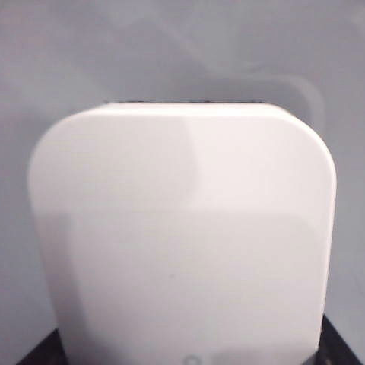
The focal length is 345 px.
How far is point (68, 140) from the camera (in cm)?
6.8
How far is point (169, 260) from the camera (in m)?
0.078
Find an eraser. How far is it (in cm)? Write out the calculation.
Pixel: (184, 228)
Edge pixels: (39, 233), (331, 233)
Span in pixels = 331 - 39 = 292 px
Physical span: about 6.4 cm
Distance = focal length * physical span / span in pixels = 345 * 6.4 / 292 = 7.6 cm
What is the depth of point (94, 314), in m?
0.082
